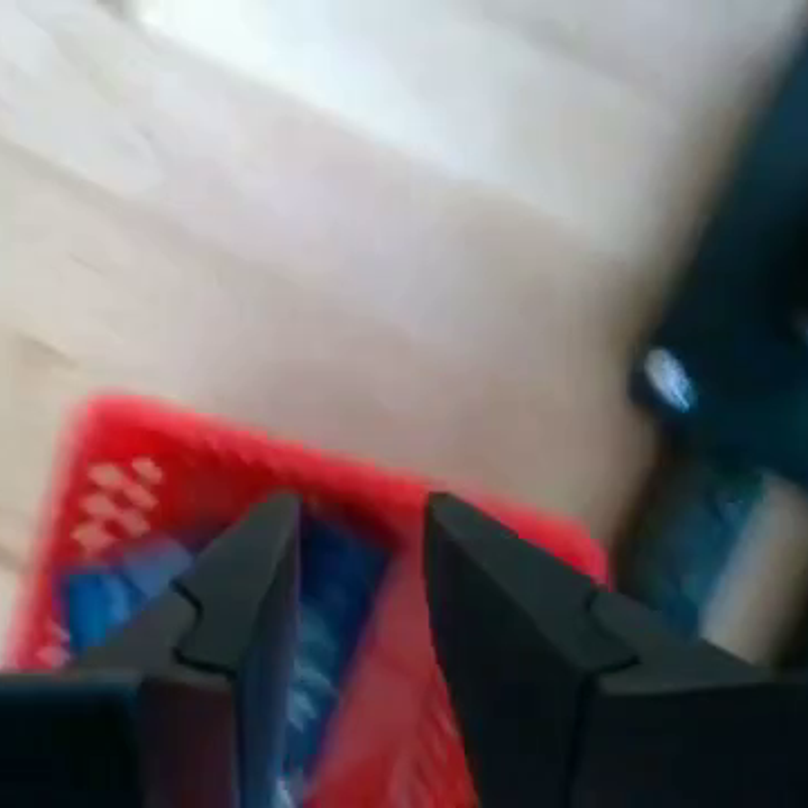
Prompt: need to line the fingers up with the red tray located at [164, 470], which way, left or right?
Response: Left.

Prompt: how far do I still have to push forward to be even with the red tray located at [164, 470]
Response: 4.9 centimeters.

